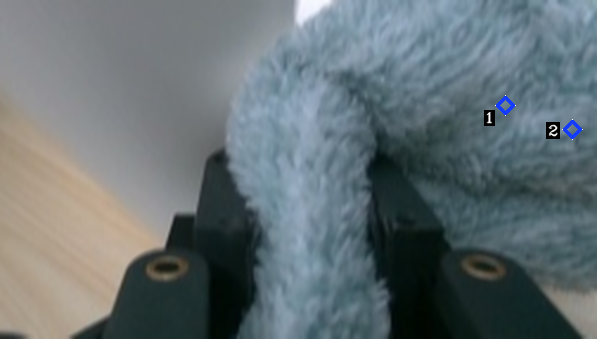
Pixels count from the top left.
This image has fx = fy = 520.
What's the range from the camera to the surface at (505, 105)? About 3.4 inches
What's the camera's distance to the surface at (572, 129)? About 3.3 inches
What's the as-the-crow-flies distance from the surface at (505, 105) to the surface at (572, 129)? About 0.4 inches
